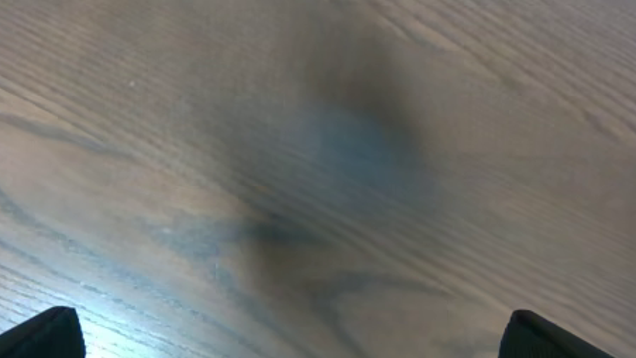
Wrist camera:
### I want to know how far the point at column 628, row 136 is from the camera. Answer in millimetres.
410 millimetres

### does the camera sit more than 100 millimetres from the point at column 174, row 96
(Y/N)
Y

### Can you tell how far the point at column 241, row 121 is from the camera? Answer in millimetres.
328 millimetres

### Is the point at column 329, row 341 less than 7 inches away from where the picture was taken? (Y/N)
N

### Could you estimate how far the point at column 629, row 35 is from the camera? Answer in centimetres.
43.6 centimetres

